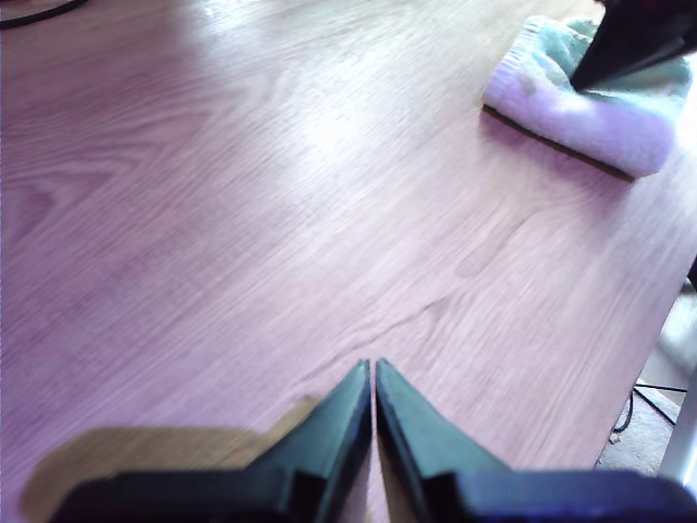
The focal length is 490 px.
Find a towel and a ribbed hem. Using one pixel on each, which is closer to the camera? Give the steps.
Towel: pixel (618, 122), depth: about 31.3 cm
Ribbed hem: pixel (504, 73), depth: about 34.7 cm
Depths: 31.3 < 34.7
Closer to the camera: towel
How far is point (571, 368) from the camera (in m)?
0.245
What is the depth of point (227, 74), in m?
0.329
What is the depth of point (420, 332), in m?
0.241
